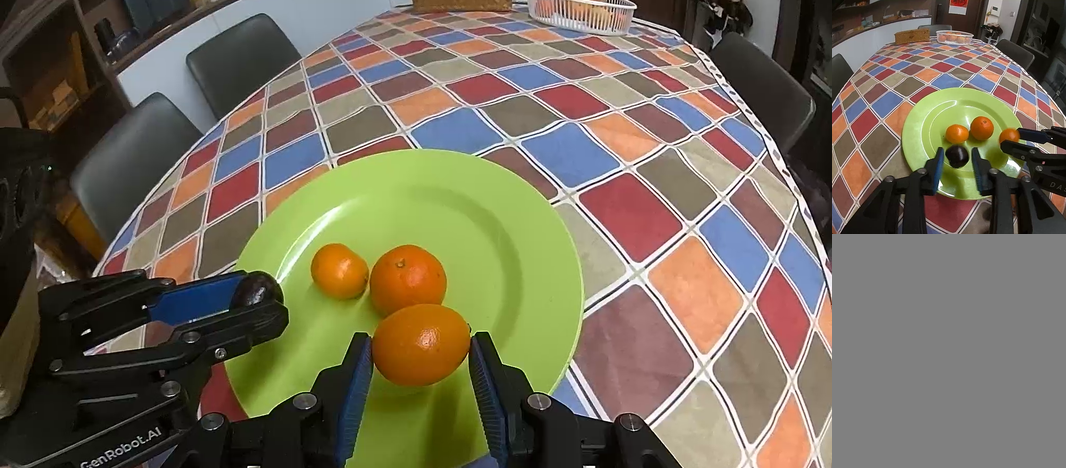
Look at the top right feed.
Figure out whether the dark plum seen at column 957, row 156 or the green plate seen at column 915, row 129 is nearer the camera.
dark plum
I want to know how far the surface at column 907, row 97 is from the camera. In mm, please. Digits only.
245
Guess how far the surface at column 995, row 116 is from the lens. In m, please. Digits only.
0.212
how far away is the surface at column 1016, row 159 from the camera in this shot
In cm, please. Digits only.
14.6
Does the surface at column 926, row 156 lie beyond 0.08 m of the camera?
Yep.
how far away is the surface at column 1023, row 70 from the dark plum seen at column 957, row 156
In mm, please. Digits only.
589
